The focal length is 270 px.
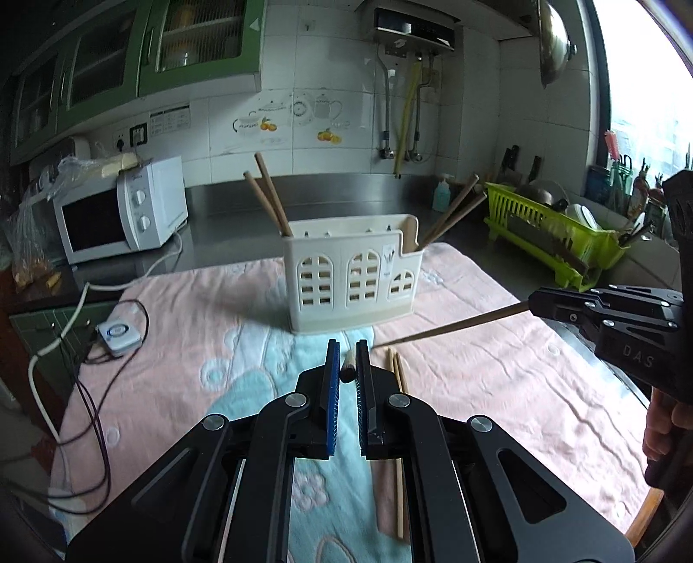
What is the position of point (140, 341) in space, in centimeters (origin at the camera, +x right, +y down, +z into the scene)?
(-31.7, 9.3, 30.4)

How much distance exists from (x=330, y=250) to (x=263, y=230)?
524 mm

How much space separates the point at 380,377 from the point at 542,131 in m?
1.172

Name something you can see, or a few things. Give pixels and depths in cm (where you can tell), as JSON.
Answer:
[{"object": "long shaft", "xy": [450, 327]}, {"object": "holder", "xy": [353, 279], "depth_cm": 34.4}, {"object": "pink-and-blue cloth", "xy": [498, 368], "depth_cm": 31.0}]

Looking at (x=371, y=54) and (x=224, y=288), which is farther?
(x=371, y=54)

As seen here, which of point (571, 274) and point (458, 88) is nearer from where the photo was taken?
point (571, 274)

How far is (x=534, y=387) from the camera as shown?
0.274 meters

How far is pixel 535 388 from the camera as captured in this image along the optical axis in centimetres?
27.3

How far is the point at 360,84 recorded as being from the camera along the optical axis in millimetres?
872

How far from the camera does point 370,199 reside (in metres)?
1.127

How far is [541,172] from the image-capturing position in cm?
79.6

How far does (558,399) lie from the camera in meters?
0.249

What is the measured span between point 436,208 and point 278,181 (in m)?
0.656

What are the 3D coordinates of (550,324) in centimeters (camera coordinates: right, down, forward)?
(40.1, 8.8, 41.7)

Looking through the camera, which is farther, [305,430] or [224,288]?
[224,288]

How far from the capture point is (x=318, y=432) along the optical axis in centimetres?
6.8

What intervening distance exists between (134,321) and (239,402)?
27.5 centimetres

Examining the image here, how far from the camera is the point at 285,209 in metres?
0.984
